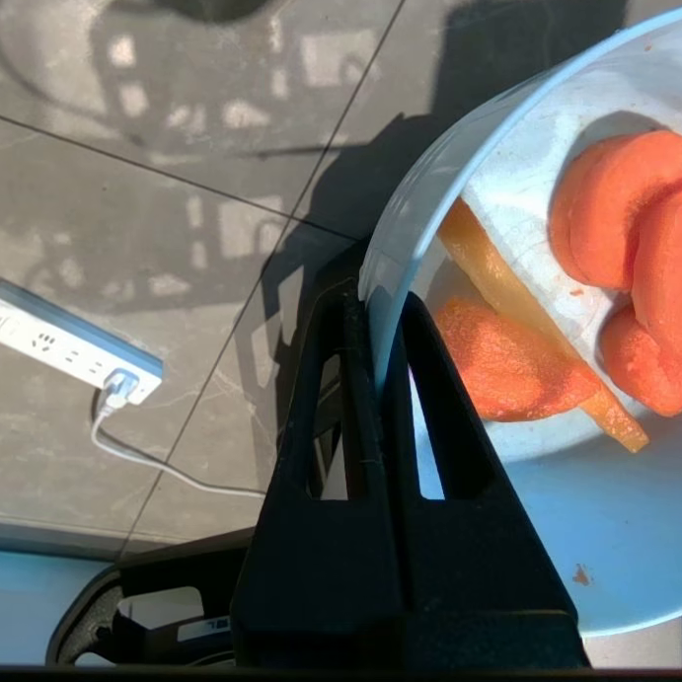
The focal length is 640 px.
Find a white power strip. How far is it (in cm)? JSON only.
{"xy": [20, 320], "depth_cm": 66.4}
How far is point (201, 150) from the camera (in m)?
0.606
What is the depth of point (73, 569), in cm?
97.0
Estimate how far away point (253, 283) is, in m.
0.714
